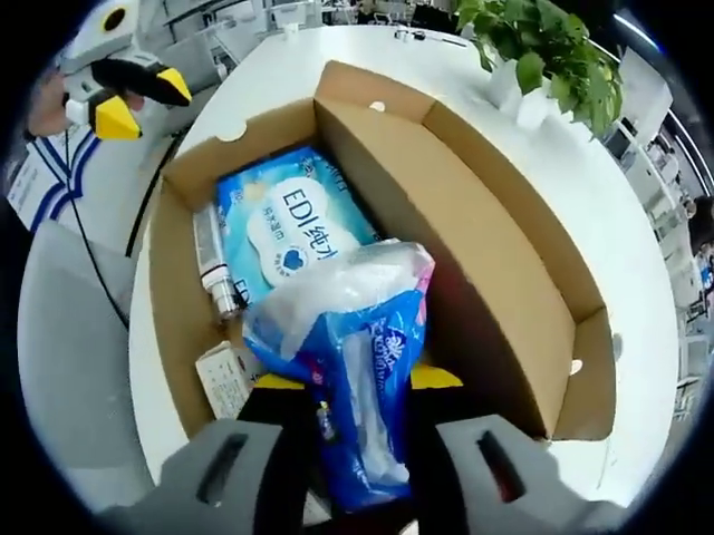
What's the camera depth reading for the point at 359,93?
17.9 cm.
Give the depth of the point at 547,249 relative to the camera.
Close to 16.9 cm.
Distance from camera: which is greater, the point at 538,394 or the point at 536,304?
The point at 536,304 is farther.
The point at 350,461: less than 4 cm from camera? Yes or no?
No
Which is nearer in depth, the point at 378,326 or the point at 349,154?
The point at 378,326, by the look of it.
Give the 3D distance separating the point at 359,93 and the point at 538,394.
Somewhere around 26.0 cm.
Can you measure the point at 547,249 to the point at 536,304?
They're about 9.1 cm apart.
